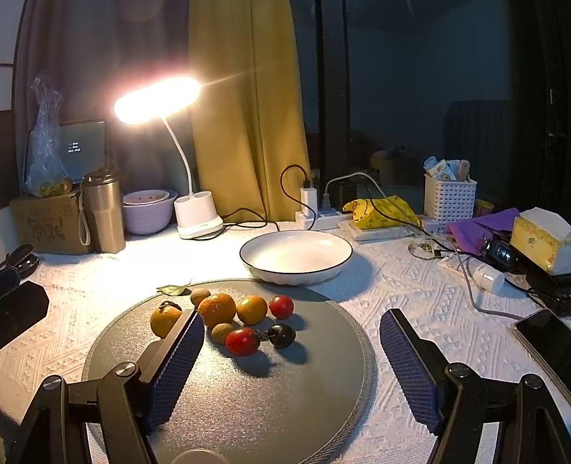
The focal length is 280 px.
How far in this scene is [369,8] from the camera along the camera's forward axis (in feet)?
1.744

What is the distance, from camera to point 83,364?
0.231 metres

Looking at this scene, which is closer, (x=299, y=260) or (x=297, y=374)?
(x=297, y=374)

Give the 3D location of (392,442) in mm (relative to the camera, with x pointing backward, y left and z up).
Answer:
(-163, -83, -164)

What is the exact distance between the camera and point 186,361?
0.091m

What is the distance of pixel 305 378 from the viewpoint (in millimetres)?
236

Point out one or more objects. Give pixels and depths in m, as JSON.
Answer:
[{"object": "bowl", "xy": [296, 257], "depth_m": 0.470}]

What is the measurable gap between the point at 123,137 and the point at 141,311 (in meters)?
0.507

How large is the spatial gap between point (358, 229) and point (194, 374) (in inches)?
15.94

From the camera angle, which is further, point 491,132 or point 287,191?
point 491,132

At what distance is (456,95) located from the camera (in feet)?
2.098

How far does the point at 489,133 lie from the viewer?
27.28 inches

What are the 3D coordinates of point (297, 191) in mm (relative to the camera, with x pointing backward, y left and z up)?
(-634, -26, 90)

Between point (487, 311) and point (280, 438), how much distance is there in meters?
0.291

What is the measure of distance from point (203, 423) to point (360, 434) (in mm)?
128

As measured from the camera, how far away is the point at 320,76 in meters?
0.601

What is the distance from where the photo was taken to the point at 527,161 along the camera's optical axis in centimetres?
70.7

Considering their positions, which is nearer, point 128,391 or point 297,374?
point 128,391
